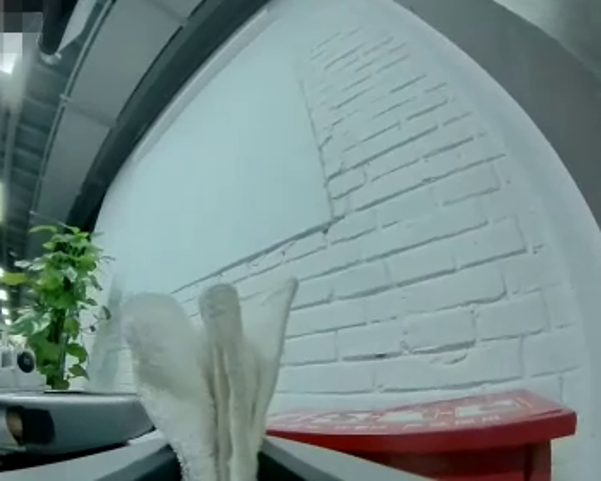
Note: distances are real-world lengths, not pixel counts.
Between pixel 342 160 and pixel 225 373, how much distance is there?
2.149 ft

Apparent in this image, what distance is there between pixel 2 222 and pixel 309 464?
454.5 cm

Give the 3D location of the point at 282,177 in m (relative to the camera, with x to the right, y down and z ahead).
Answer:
(-0.048, -0.181, 0.773)

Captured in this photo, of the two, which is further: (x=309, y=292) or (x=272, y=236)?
(x=272, y=236)

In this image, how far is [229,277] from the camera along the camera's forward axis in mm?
741

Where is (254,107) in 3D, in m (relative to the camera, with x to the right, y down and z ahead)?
(-0.155, -0.528, 1.013)

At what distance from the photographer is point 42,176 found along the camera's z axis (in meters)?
2.069

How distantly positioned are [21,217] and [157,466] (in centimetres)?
434.6

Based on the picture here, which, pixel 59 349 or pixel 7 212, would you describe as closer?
pixel 59 349

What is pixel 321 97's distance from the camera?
802 millimetres

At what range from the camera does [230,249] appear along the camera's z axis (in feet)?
2.583

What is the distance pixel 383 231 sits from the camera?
0.548 m

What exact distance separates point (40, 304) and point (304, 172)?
1.357 meters

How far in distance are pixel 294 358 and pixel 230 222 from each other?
1.605ft

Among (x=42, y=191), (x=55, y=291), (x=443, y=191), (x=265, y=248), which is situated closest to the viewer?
(x=443, y=191)

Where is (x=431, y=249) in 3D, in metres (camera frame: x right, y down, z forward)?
(0.241, 0.009, 0.484)

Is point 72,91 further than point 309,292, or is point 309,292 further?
point 72,91

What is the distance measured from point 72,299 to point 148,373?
1401 mm

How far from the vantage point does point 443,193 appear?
0.511 m

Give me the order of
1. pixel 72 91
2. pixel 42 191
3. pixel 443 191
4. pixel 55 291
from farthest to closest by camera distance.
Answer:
pixel 42 191, pixel 72 91, pixel 55 291, pixel 443 191

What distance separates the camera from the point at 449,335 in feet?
1.324

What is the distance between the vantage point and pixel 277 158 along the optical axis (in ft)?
2.678

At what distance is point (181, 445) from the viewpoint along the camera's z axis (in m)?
0.059
